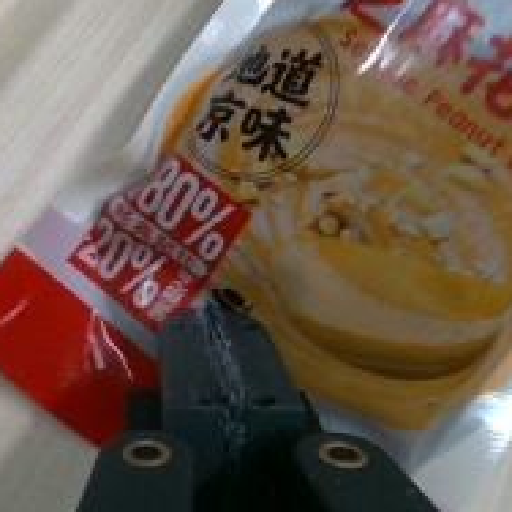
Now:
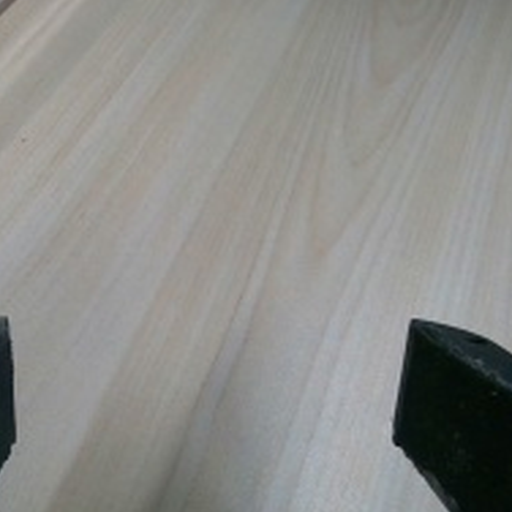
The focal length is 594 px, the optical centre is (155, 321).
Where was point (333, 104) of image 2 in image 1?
hidden
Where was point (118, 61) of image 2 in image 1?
[100, 49]
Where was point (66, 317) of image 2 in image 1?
[7, 453]
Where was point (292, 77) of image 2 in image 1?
hidden
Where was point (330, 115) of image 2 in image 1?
hidden
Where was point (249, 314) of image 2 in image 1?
hidden
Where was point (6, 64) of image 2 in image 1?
out of view
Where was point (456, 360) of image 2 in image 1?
on the gripper
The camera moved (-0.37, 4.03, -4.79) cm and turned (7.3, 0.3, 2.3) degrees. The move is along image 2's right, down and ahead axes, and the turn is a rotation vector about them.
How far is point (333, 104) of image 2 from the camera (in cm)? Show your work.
Match in image 1: hidden, so can't triangulate
Estimated depth ≈ 20.3 cm
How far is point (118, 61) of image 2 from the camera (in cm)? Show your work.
Match in image 1: (100, 49)
Lens distortion: small
Without the rotation = (100, 49) rotated by (-7.3, -0.3, -2.3) degrees = (91, 138)
Parallax in y = 138 − 61 = 77 px
Pixels from centre = 138 − 321 = -183 px
Depth = (focal length × move down − pixels from centre × move ahead) / parallax = (594 × 4.03 − (-183) × (-4.79)) / 77 = (2393.82 − 876.57) / 77 = 1517.25 / 77 = 19.7 cm
